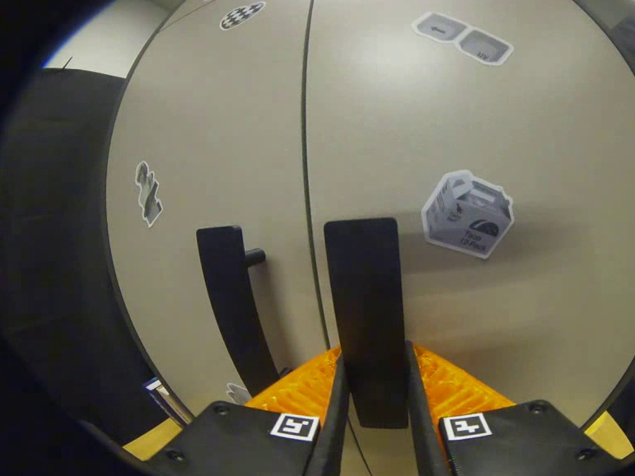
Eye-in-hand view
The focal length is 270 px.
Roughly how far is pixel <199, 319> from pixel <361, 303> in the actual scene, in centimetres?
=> 15.4
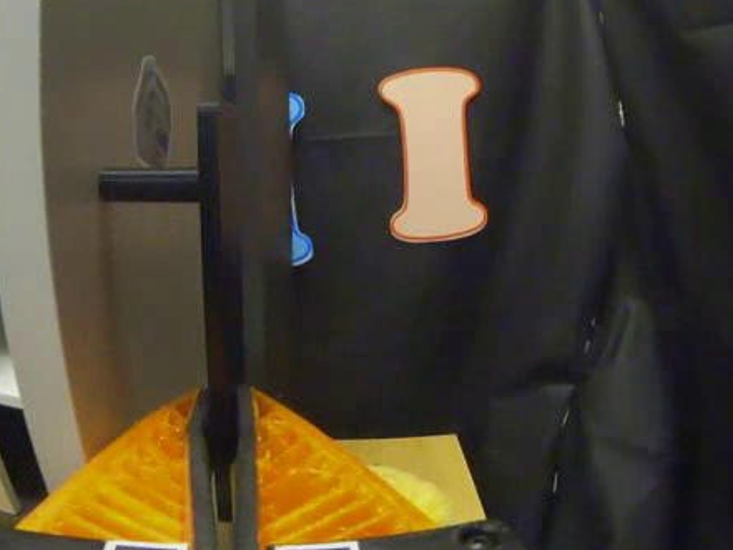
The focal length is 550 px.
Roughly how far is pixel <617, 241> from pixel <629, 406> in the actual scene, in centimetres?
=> 30.8
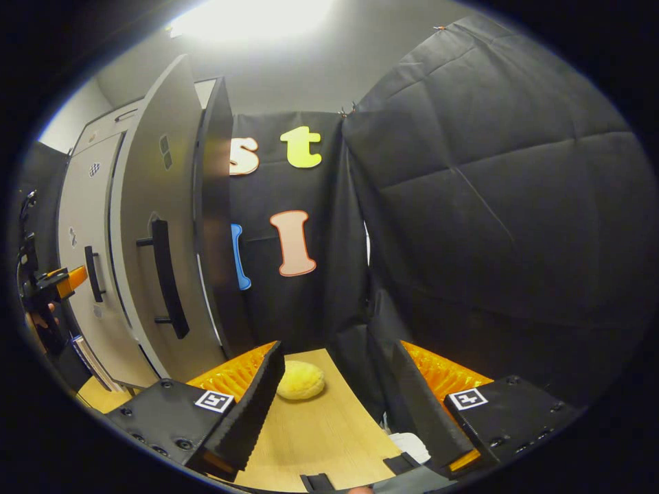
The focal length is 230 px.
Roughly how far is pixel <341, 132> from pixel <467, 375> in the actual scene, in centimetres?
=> 120.3
